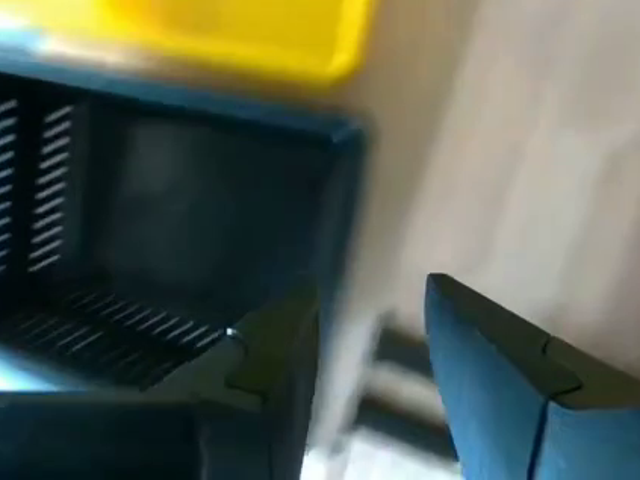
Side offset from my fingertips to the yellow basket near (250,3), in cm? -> left 7.3 cm
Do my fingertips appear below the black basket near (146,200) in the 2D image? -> yes
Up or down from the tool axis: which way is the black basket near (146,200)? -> down
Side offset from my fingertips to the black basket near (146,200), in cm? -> left 16.5 cm
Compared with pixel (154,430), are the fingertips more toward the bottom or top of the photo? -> top
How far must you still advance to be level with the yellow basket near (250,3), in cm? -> 28.3 cm
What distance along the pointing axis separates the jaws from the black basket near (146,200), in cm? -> 27.7 cm
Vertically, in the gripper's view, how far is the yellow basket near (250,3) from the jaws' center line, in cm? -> up 7.6 cm
